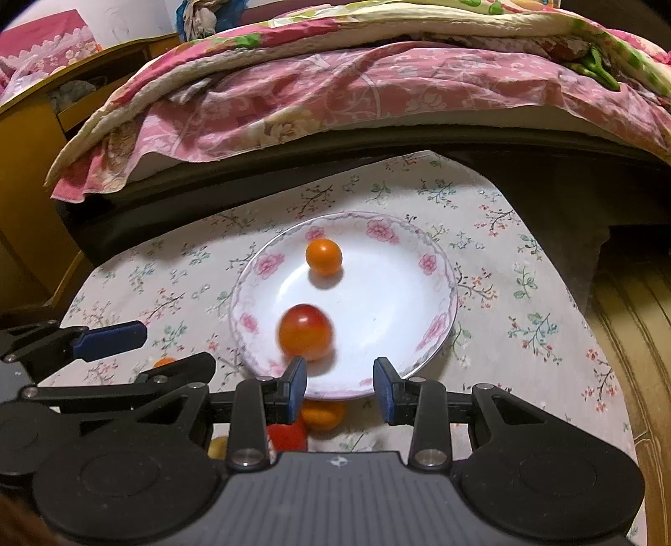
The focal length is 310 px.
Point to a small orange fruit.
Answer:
[323, 256]

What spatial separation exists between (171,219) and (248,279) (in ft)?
0.682

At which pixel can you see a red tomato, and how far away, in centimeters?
[305, 332], 22.1 centimeters

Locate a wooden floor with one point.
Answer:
(629, 319)

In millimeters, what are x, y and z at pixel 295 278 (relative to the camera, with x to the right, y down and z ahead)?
(-43, -13, 294)

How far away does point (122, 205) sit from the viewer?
0.370 m

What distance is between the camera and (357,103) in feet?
0.995

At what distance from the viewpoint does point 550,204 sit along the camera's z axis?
40.5cm

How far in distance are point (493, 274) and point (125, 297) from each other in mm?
420

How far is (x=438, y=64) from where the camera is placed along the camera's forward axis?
28.6 centimetres

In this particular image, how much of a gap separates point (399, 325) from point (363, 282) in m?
0.055

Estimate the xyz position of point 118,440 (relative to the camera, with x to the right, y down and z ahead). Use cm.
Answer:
(-4.9, 3.3, 5.1)

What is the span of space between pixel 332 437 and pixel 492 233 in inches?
9.97

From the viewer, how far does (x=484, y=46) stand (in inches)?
12.19

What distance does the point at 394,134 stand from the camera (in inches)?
13.47

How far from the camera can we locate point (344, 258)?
11.80 inches

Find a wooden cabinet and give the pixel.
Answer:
(29,168)

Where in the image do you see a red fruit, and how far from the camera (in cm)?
(289, 437), 19.2 cm

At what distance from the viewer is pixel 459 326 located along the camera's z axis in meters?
0.246

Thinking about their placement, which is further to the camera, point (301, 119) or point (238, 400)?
point (301, 119)

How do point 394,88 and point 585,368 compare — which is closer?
point 585,368
